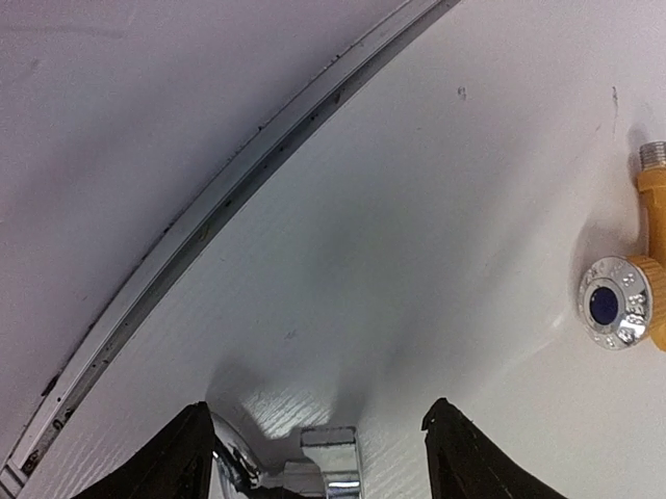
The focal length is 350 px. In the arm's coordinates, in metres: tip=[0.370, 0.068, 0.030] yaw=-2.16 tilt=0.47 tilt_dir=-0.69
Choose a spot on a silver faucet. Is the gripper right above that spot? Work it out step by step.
Silver faucet: at (330, 457)
Spot straight below the gripper: (320, 378)
Gap right in the image ≈ 0.004 m
Gap up in the image ≈ -0.035 m
Image right, in the arm's axes = (cos(yaw), sin(yaw)) = (cos(-2.16), sin(-2.16)) = (-0.556, -0.831)
Image up, in the arm's axes = (-sin(yaw), cos(yaw)) = (0.831, -0.556)
Move = gap right · image right + gap up · image up = 0.004 · (-0.556, -0.831) + (-0.035) · (0.831, -0.556) = (-0.031, 0.016) m
Target = tip + move = (0.370, 0.068) + (-0.031, 0.016) = (0.339, 0.084) m
Distance to move = √((-0.031)² + 0.016²) = 0.035 m
Lined up (within 0.02 m)? 0.035 ≥ 0.02, so no
